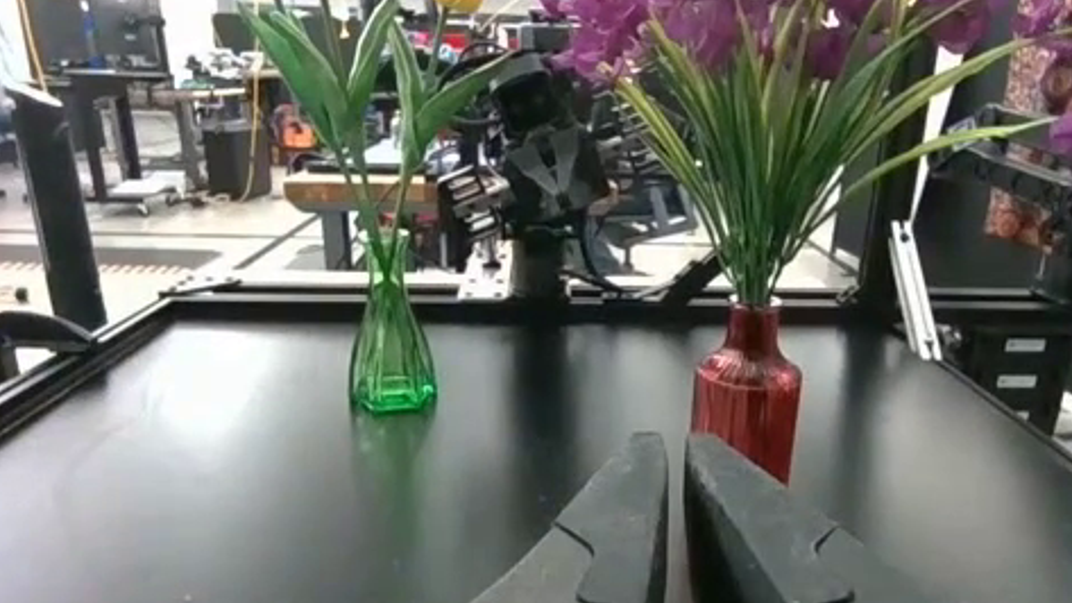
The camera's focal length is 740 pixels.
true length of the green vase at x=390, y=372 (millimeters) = 109
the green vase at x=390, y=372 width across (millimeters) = 50
